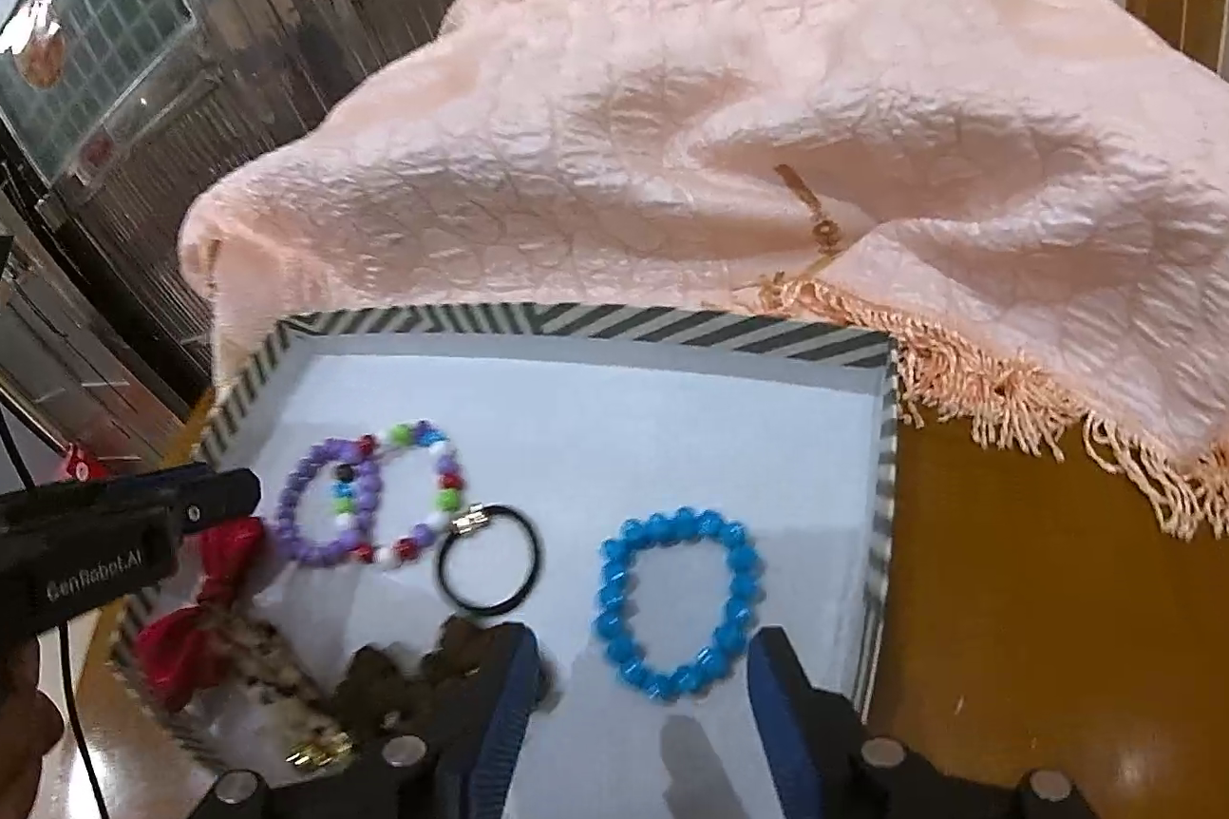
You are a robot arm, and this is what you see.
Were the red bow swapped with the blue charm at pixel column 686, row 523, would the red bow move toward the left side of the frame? no
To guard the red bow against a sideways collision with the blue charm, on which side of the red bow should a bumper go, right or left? right
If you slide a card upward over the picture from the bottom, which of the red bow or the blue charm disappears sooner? the red bow
